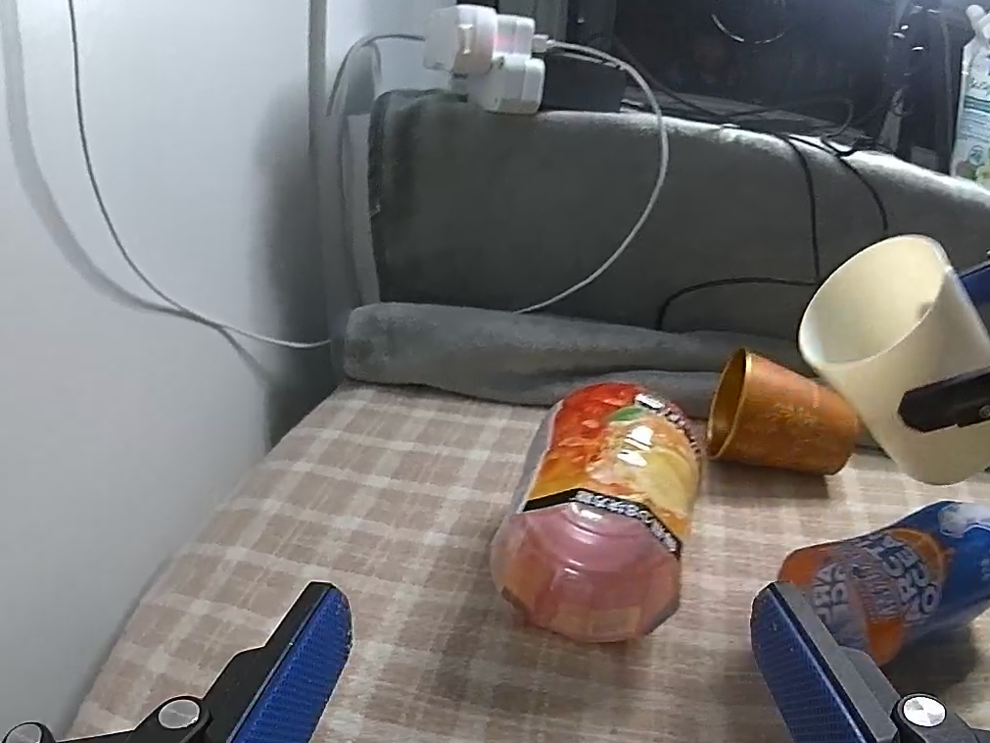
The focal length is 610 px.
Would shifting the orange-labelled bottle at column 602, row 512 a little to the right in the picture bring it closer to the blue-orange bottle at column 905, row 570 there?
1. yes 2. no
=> 1
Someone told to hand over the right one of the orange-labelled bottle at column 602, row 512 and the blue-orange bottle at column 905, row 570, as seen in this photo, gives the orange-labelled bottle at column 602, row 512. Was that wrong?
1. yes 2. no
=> 1
